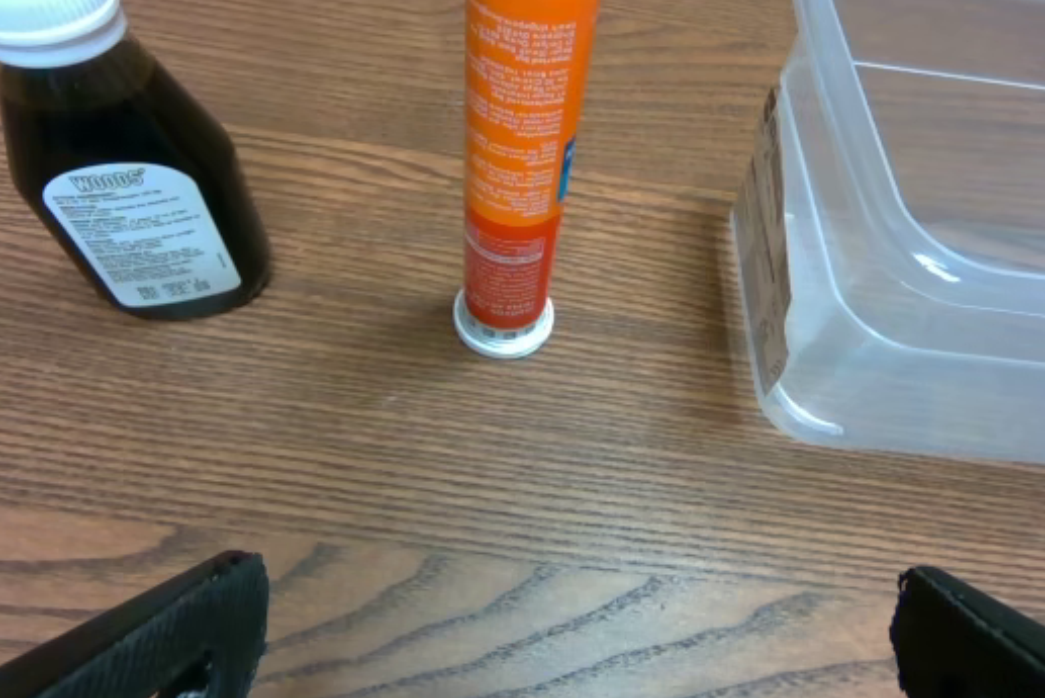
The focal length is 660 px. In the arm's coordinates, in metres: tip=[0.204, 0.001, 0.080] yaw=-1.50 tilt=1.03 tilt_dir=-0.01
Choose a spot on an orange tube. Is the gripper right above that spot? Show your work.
Orange tube: at (528, 35)
Where the gripper would land: (523, 673)
Gap right in the picture ≈ -0.013 m
Gap up in the picture ≈ 0.096 m
Picture right, in the arm's axes = (cos(yaw), sin(yaw)) = (cos(-1.50), sin(-1.50)) = (0.071, -0.997)
Picture up, in the arm's axes = (-sin(yaw), cos(yaw)) = (0.997, 0.071)
Move = gap right · picture right + gap up · picture up = -0.013 · (0.071, -0.997) + 0.096 · (0.997, 0.071) = (0.095, 0.020) m
Goal = tip + move = (0.204, 0.001) + (0.095, 0.020) = (0.299, 0.021) m
Distance to move = √(0.095² + 0.020²) = 0.097 m
Lined up (within 0.02 m)? 0.097 ≥ 0.02, so no
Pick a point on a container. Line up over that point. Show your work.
Container: at (977, 213)
Where the gripper would land: (523, 673)
Gap right in the picture ≈ 0.197 m
Gap up in the picture ≈ 0.197 m
Picture right, in the arm's axes = (cos(yaw), sin(yaw)) = (cos(-1.50), sin(-1.50)) = (0.071, -0.997)
Picture up, in the arm's axes = (-sin(yaw), cos(yaw)) = (0.997, 0.071)
Move = gap right · picture right + gap up · picture up = 0.197 · (0.071, -0.997) + 0.197 · (0.997, 0.071) = (0.210, -0.182) m
Goal = tip + move = (0.204, 0.001) + (0.210, -0.182) = (0.414, -0.181) m
Distance to move = √(0.210² + (-0.182)²) = 0.278 m
Already lined up (within 0.02 m)? 0.278 ≥ 0.02, so no
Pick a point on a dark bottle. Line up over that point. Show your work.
Dark bottle: at (124, 164)
Where the gripper would land: (523, 673)
Gap right in the picture ≈ -0.108 m
Gap up in the picture ≈ 0.101 m
Picture right, in the arm's axes = (cos(yaw), sin(yaw)) = (cos(-1.50), sin(-1.50)) = (0.071, -0.997)
Picture up, in the arm's axes = (-sin(yaw), cos(yaw)) = (0.997, 0.071)
Move = gap right · picture right + gap up · picture up = -0.108 · (0.071, -0.997) + 0.101 · (0.997, 0.071) = (0.093, 0.115) m
Goal = tip + move = (0.204, 0.001) + (0.093, 0.115) = (0.297, 0.116) m
Distance to move = √(0.093² + 0.115²) = 0.148 m
Already lined up (within 0.02 m)? 0.148 ≥ 0.02, so no
